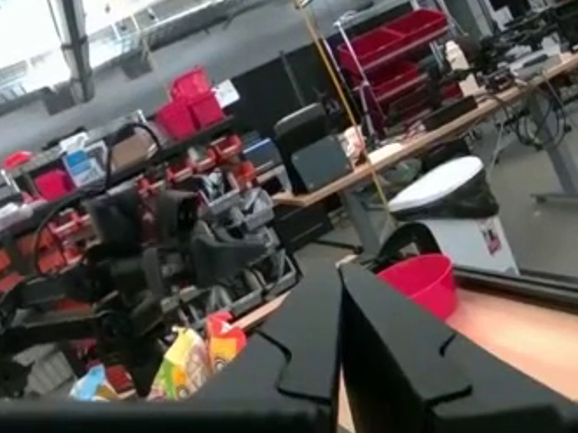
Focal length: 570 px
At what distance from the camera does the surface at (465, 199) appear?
It's roughly 226.3 centimetres from the lens.

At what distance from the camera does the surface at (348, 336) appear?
It's roughly 8.8 centimetres from the lens.

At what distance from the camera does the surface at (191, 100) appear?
It's roughly 236.7 centimetres from the lens.

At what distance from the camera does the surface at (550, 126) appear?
It's roughly 292.3 centimetres from the lens.

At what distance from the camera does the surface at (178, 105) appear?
It's roughly 239.8 centimetres from the lens.

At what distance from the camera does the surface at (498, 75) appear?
It's roughly 282.4 centimetres from the lens.

